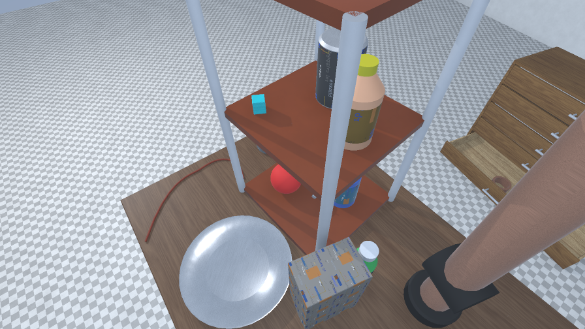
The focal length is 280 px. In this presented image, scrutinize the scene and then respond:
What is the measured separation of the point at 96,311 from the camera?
1.26m

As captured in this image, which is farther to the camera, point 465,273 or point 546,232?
point 465,273

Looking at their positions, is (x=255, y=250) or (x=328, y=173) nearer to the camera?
(x=328, y=173)

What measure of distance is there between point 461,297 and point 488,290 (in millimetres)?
35

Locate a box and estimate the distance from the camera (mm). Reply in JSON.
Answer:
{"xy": [327, 282], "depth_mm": 384}

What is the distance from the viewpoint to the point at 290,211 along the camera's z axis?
0.62m

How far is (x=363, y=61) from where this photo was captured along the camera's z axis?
1.128 ft

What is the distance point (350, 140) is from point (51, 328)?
156.9cm

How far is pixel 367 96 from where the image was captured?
13.95 inches

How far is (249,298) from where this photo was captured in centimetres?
51.9

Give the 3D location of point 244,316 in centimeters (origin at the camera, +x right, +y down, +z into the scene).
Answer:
(-8.3, 26.3, 49.2)

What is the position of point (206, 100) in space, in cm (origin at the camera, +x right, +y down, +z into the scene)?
(-67.0, -50.2, 221.2)

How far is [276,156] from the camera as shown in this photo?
1.377 feet

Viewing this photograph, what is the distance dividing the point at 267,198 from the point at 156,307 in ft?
3.29

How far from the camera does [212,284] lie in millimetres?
537

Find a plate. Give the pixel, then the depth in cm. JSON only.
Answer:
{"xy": [235, 271], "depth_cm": 55.1}

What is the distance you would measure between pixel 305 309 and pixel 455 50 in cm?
39.8

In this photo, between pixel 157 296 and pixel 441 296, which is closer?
pixel 441 296

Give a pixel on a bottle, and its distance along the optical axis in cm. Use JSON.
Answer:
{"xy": [365, 104], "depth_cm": 35.9}

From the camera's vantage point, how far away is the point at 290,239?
59.2cm
